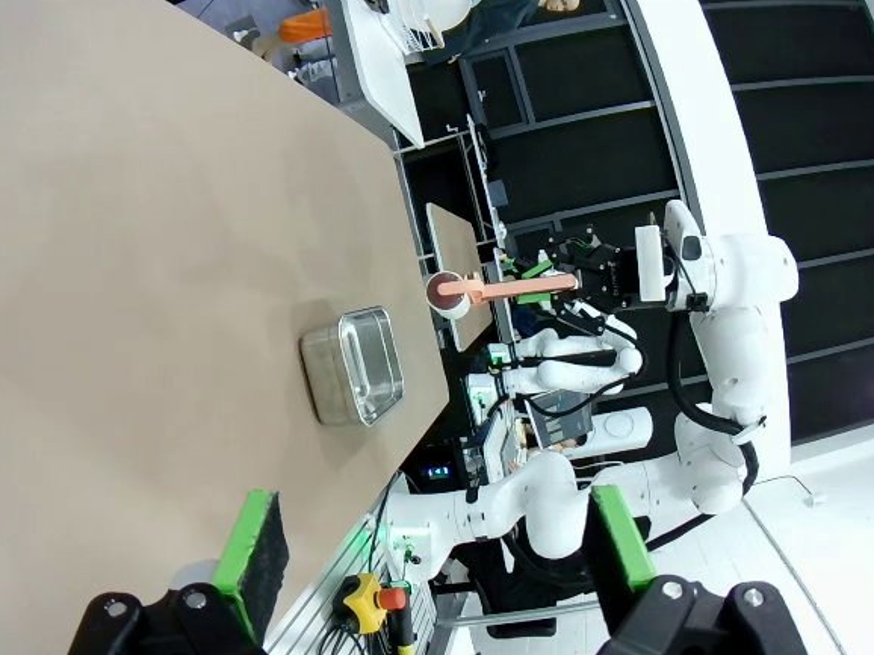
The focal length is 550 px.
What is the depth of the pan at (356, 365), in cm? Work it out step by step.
Physical span ≈ 11.7 cm
Edge pixels: (340, 317), (365, 425)
Span in the image = √((365 − 340)² + (425 − 317)²) = 111 px
Distance from the camera = focal length × physical span / span in the image = 550 × 11.7 / 111 = 58.0 cm
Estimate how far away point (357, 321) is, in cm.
64.3
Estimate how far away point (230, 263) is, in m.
0.483
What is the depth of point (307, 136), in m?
0.718
